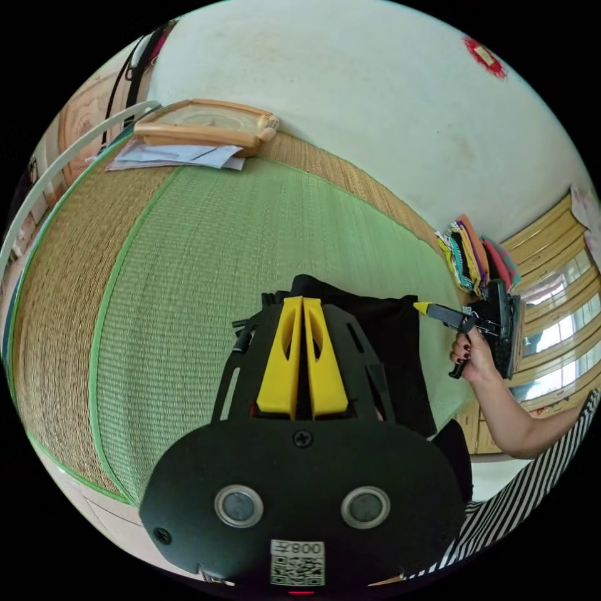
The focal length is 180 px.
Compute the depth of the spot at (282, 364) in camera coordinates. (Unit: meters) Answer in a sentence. The picture puts the spot at (282, 364) at a depth of 0.076 m.
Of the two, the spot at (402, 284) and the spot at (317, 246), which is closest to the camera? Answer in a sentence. Of the spot at (402, 284) and the spot at (317, 246), the lower depth value goes to the spot at (317, 246).
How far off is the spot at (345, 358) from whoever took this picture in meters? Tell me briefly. The spot at (345, 358) sits 0.079 m from the camera.
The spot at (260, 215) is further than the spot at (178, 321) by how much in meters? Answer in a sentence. The spot at (260, 215) is more remote from the camera than the spot at (178, 321) by 0.081 m.
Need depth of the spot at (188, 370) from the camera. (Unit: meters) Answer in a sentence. From where the picture was taken, the spot at (188, 370) is about 0.130 m away.
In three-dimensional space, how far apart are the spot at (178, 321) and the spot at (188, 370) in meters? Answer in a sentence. From the spot at (178, 321) to the spot at (188, 370) it is 0.045 m.
